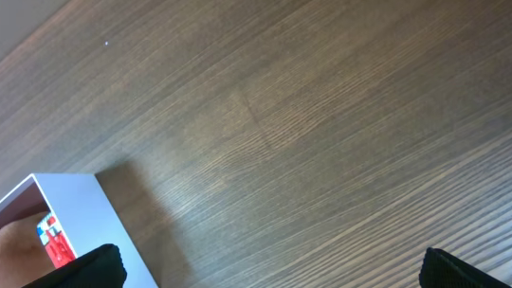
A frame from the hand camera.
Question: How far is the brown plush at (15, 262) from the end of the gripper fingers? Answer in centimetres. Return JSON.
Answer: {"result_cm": 42}

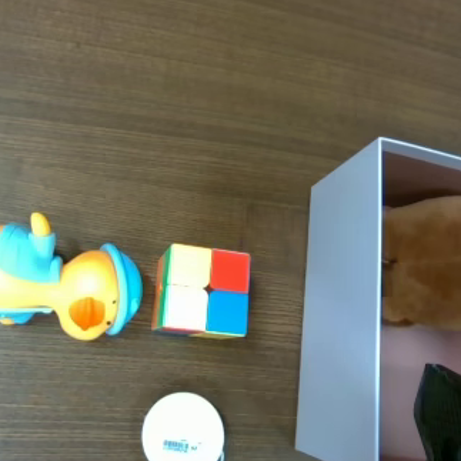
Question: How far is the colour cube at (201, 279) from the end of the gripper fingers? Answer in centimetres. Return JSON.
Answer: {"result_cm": 18}

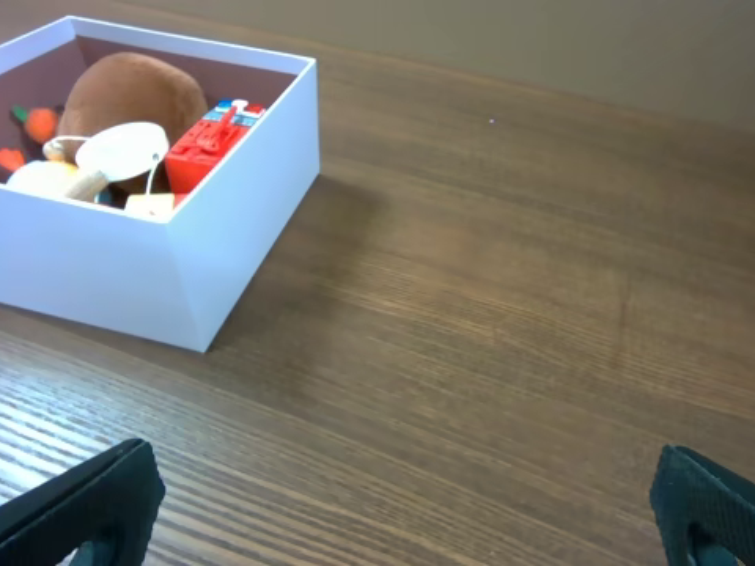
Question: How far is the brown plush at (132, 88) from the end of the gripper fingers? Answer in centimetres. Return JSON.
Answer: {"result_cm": 32}

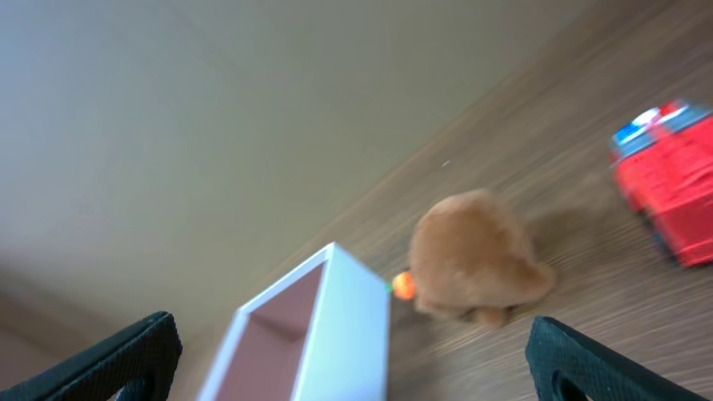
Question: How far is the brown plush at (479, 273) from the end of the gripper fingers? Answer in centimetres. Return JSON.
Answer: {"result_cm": 18}

